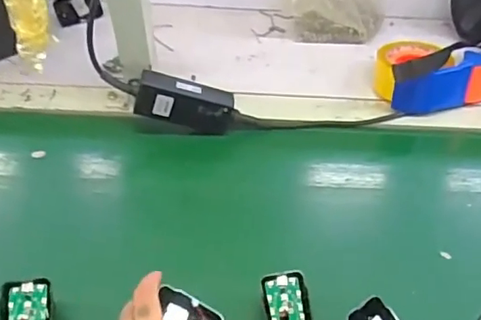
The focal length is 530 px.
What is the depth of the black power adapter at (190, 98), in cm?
64.7
